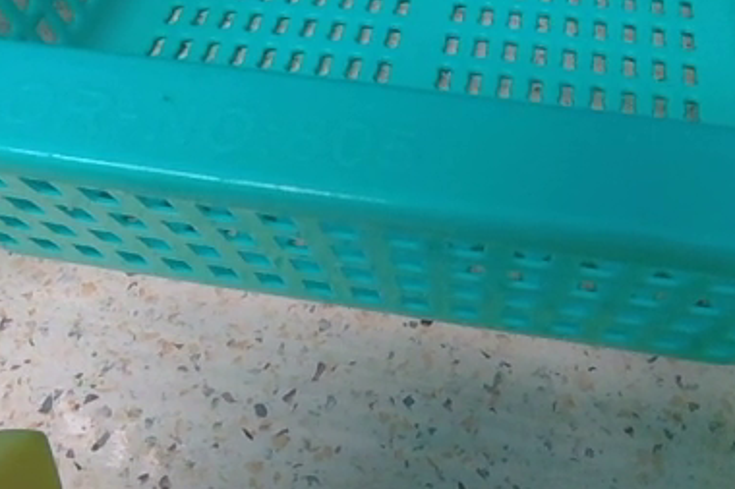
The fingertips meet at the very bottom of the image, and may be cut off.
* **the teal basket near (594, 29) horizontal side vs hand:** right
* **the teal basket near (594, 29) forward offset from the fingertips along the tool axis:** 169mm
